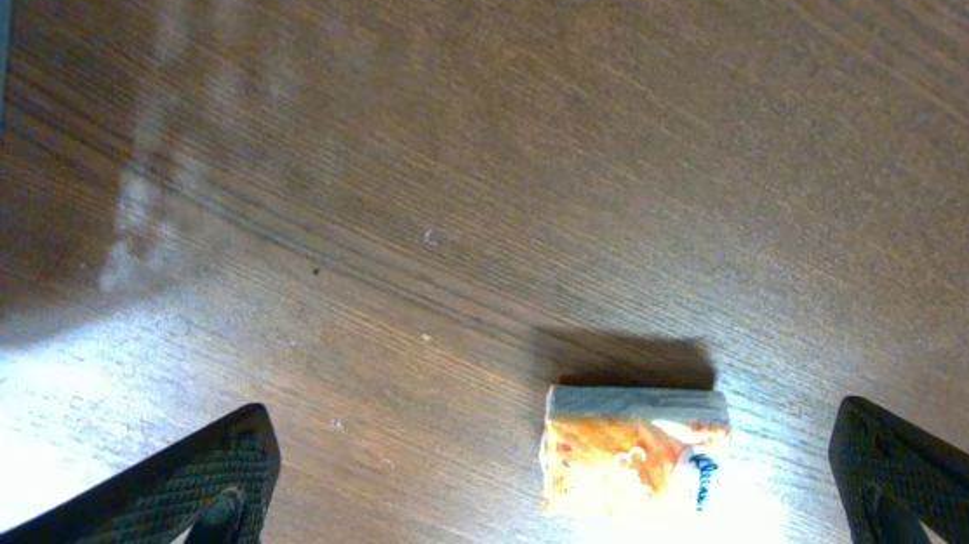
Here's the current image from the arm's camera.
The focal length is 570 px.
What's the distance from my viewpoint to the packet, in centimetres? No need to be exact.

22 cm.

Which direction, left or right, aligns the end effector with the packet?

Right.

